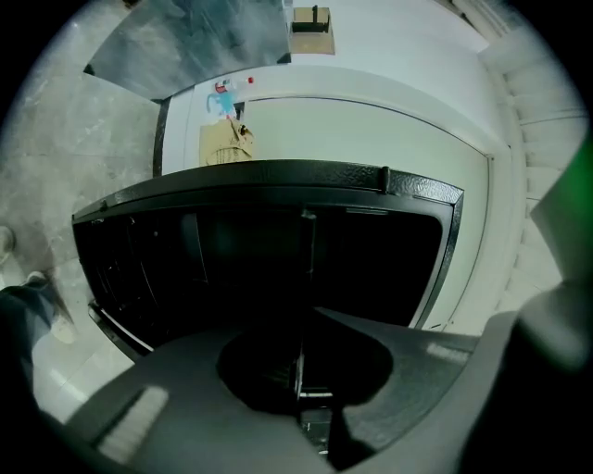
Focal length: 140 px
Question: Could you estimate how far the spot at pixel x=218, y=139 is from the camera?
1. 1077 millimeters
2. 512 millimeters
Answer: 2. 512 millimeters

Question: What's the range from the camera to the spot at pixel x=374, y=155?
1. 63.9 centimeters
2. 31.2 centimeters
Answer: 1. 63.9 centimeters

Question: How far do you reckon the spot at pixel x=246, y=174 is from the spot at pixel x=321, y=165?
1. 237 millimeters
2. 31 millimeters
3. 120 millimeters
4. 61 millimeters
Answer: 4. 61 millimeters

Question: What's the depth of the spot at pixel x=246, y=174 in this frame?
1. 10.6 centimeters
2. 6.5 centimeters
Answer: 1. 10.6 centimeters

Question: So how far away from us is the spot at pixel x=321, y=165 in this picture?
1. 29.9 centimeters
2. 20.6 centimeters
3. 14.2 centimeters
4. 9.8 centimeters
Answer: 4. 9.8 centimeters

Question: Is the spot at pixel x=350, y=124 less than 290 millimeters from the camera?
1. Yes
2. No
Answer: 2. No

